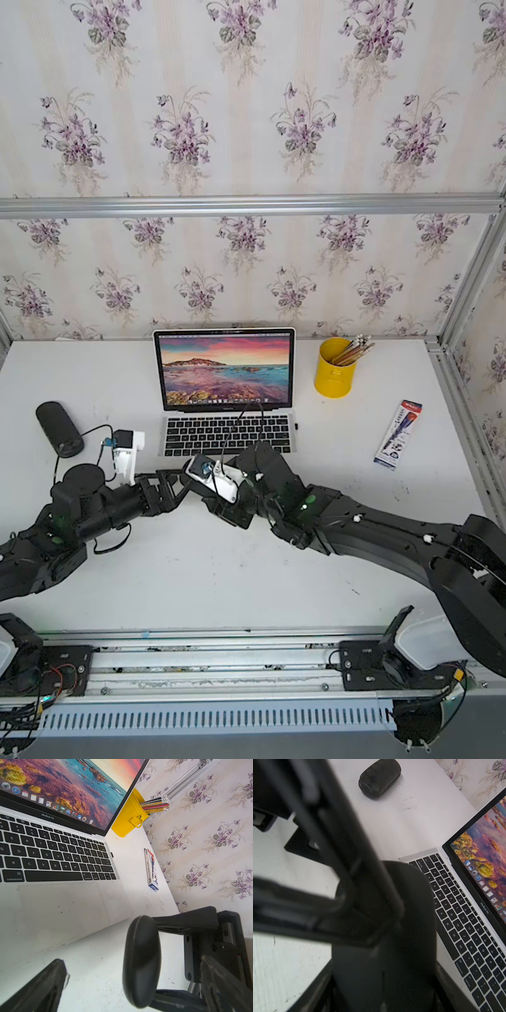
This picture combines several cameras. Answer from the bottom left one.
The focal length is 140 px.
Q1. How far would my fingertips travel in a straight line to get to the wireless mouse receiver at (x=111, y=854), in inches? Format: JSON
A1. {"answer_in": 12.9}

